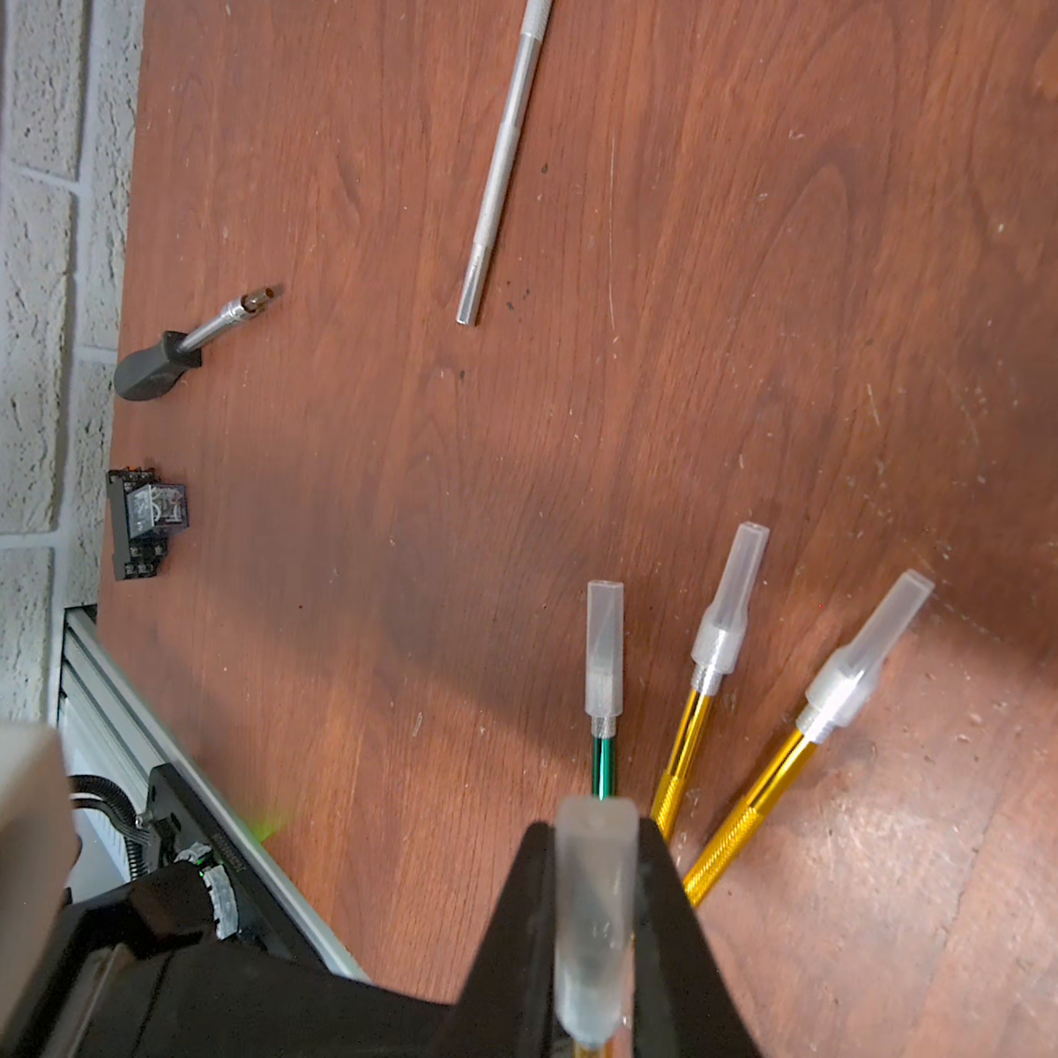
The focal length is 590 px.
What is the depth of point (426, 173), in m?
0.245
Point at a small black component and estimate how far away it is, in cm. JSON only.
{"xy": [145, 501], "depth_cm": 37.2}
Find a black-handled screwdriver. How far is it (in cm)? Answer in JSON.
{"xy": [152, 368], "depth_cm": 36.7}
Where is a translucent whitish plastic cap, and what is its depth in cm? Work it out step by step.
Pixel: (845, 681)
Opposite edges: (806, 738), (921, 574)
Size in pixels = √((921 − 806)² + (738 − 574)²) = 200 px
True size ≈ 4.8 cm
Depth = focal length × true size ÷ size in pixels = 590 × 4.8 ÷ 200 = 14.2 cm
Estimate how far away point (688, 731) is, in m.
0.173
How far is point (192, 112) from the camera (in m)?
0.367
